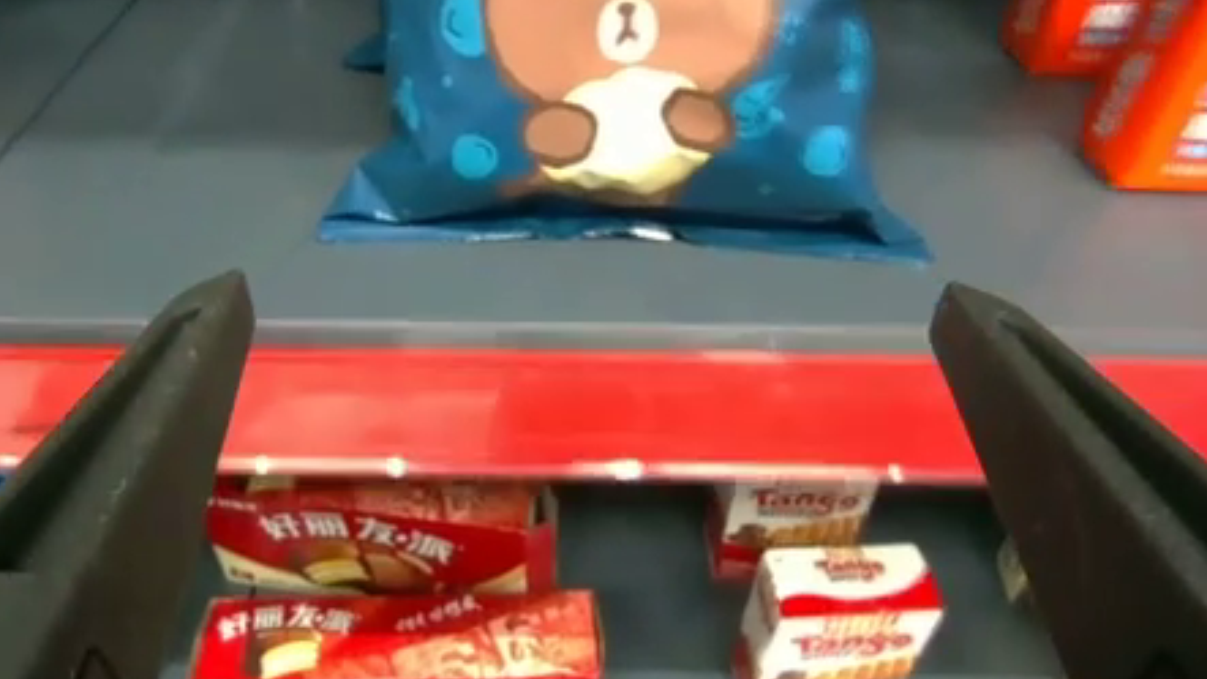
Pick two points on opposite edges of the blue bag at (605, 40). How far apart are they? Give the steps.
Actual span ≈ 15.8 cm
Endpoints: (386, 33), (871, 50)
Span in pixels = √((871 − 386)² + (50 − 33)²) = 485 px
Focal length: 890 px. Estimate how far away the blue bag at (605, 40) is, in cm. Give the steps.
Distance = focal length × actual span / span in pixels = 890 × 15.8 / 485 = 29.0 cm
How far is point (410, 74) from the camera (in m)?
0.291
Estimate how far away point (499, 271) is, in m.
0.310
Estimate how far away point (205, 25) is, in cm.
45.8
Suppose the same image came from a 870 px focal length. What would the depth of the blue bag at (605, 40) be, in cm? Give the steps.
Distance = focal length × actual span / span in pixels = 870 × 15.8 / 485 = 28.3 cm
